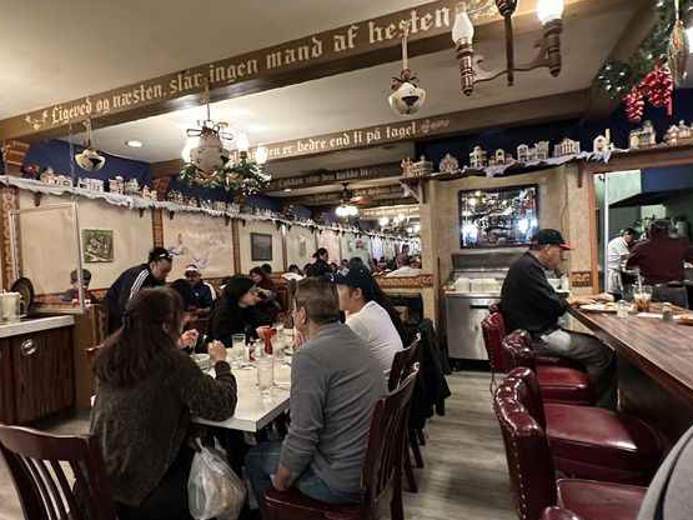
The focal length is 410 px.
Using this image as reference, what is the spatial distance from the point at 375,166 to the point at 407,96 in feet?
16.1

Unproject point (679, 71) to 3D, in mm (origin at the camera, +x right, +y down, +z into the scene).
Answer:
(1787, -1010, 2291)

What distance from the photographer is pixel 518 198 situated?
5.49 metres

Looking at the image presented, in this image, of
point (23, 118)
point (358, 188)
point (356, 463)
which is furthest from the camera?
point (358, 188)

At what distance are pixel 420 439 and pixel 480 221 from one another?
341 centimetres

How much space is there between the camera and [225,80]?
329 cm

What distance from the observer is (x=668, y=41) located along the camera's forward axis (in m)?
2.55

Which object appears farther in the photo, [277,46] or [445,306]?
[445,306]

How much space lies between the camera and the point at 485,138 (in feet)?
18.7

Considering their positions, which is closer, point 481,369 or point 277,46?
point 277,46

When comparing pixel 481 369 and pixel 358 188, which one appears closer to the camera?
pixel 481 369

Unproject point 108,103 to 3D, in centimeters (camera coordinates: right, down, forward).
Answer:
(-224, -146, 374)

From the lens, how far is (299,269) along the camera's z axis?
9232 millimetres

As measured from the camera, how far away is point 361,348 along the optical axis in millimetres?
1690

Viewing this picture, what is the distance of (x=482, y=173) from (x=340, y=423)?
429 cm

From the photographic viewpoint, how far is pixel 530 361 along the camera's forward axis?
6.49 ft

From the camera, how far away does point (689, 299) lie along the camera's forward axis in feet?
19.6

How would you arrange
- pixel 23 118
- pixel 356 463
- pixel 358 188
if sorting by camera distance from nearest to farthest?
pixel 356 463, pixel 23 118, pixel 358 188

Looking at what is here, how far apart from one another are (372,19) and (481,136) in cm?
327

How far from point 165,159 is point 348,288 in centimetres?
486

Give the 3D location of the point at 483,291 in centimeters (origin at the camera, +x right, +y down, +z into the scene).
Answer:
(167, 39, 510)

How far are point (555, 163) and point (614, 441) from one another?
382cm

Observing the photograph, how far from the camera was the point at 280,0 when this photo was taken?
2.61 meters
